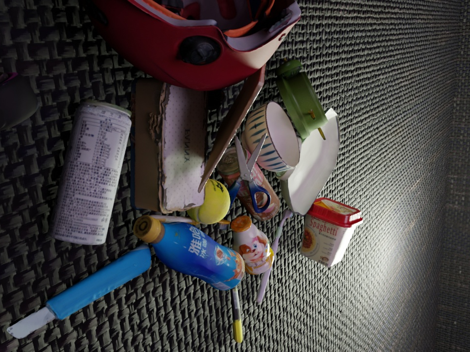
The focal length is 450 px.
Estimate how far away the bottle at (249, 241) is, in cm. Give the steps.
Opposite edges: (235, 218), (266, 270)
Actual size: about 10.3 cm
Size in the image = sqrt((266 - 235)^2 + (270 - 218)^2) = 61 px
Depth = focal length * actual size / size in the image = 450 * 10.3 / 61 = 76.0 cm
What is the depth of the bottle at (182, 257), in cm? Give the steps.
Opposite edges: (134, 222), (243, 277)
Actual size: about 16.9 cm
Size in the image = sqrt((243 - 134)^2 + (277 - 222)^2) = 122 px
Depth = focal length * actual size / size in the image = 450 * 16.9 / 122 = 62.3 cm
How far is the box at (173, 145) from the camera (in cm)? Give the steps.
Opposite edges: (169, 84), (168, 213)
Actual size: about 16.5 cm
Size in the image = sqrt((169 - 168)^2 + (213 - 84)^2) = 129 px
Depth = focal length * actual size / size in the image = 450 * 16.5 / 129 = 57.6 cm
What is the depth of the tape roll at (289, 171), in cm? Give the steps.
Opposite edges: (302, 140), (278, 179)
Actual size: about 8.3 cm
Size in the image = sqrt((302 - 278)^2 + (179 - 140)^2) = 46 px
Depth = focal length * actual size / size in the image = 450 * 8.3 / 46 = 81.2 cm
